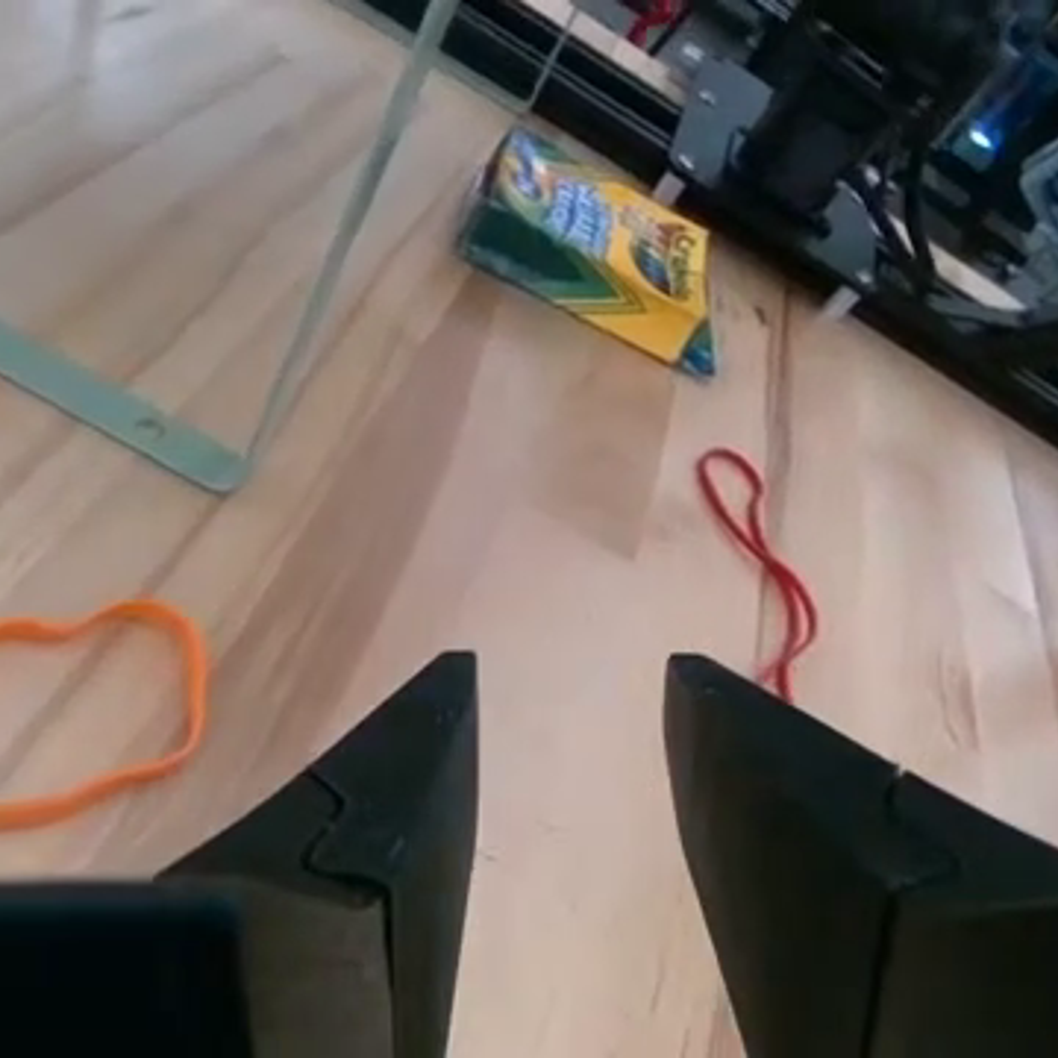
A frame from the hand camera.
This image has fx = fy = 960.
Q: How wide should I open the fingers to get around the Crayola crayon box at (562, 233), in m?
A: 0.103 m
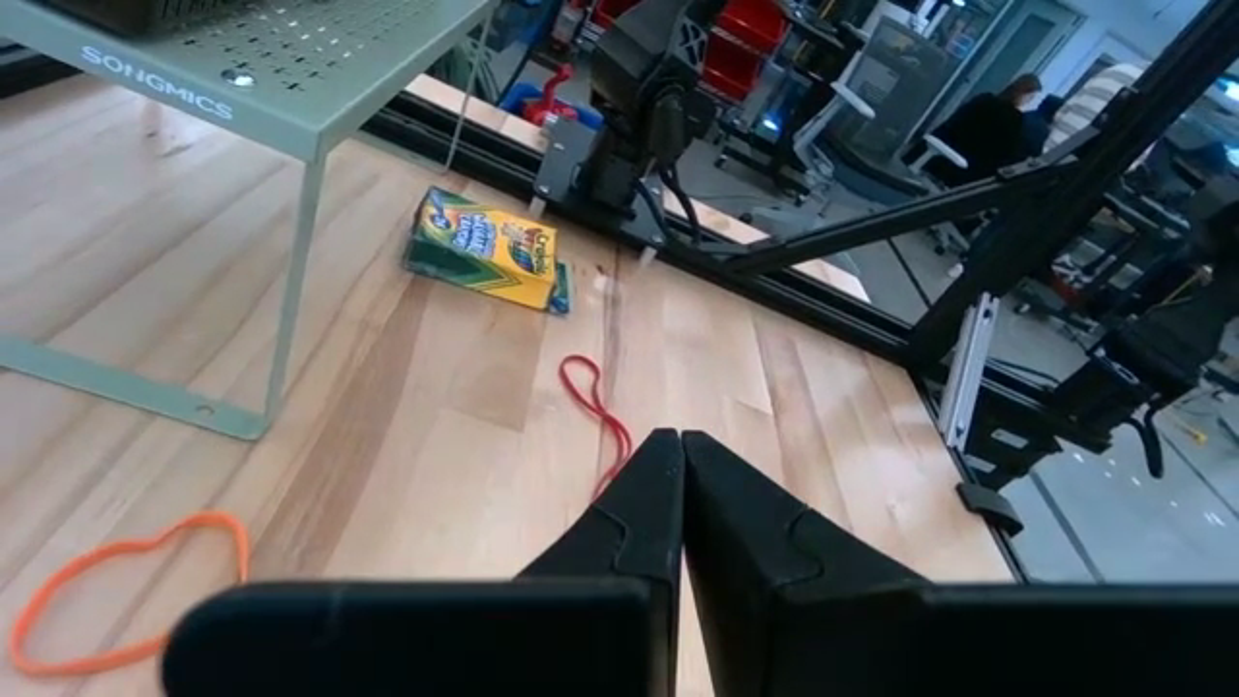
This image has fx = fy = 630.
Q: How wide should I open the fingers to get around the yellow-and-green crayon box at (479, 248), in m?
A: 0.098 m
